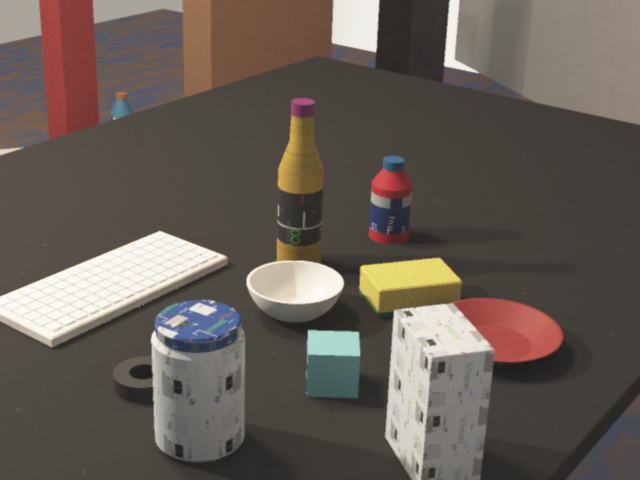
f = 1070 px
Prompt: Please report the distance between the lens and the sponge at [408, 285]. Measure in metres.
Response: It's roughly 1.33 m from the lens.

Prompt: Compute the depth of point [178, 245] in camera coordinates. Measure in metres.
Response: Roughly 1.48 m from the viewpoint.

Prompt: How far back from the lens is the plate at [512, 329] (metres)?
Response: Depth: 1.31 m.

